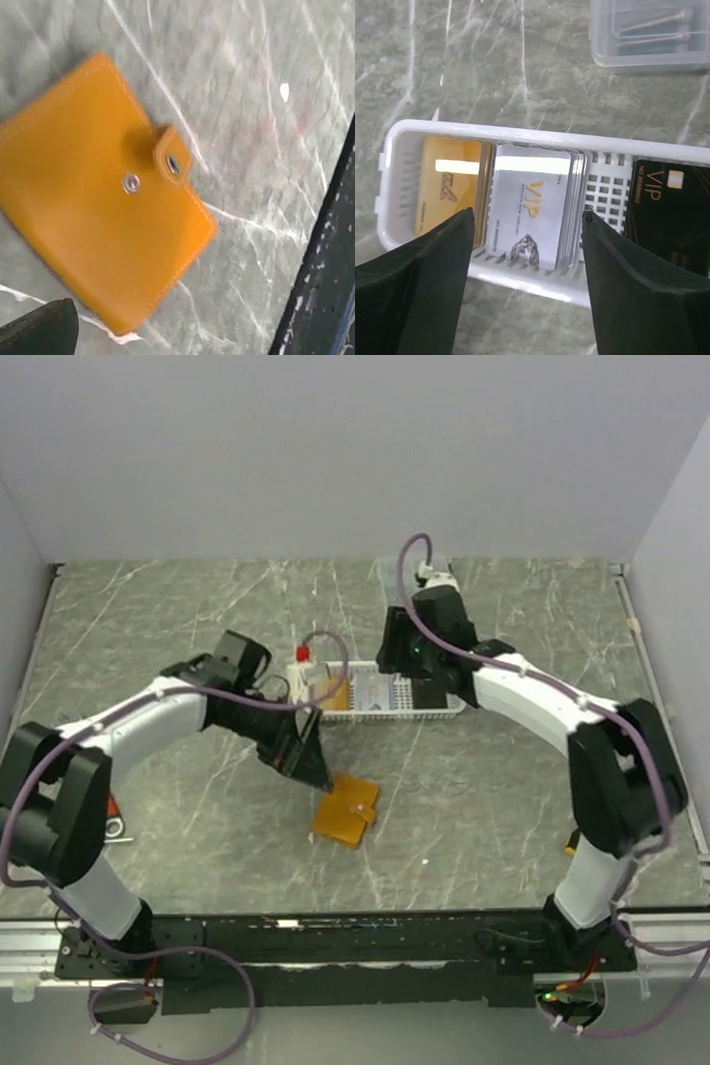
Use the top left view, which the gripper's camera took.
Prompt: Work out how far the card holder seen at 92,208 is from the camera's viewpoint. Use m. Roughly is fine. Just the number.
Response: 0.21

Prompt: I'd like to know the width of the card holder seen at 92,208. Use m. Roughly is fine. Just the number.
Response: 0.10

